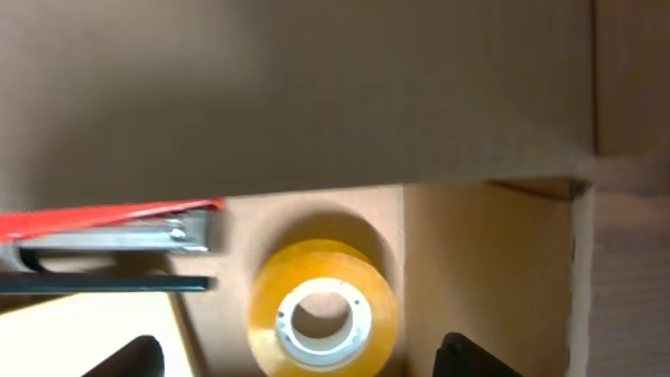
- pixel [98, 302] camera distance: 15.5 cm
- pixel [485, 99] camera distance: 7.5 cm
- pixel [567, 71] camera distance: 7.6 cm
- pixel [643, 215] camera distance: 19.1 cm
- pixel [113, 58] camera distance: 6.8 cm
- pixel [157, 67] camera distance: 6.9 cm
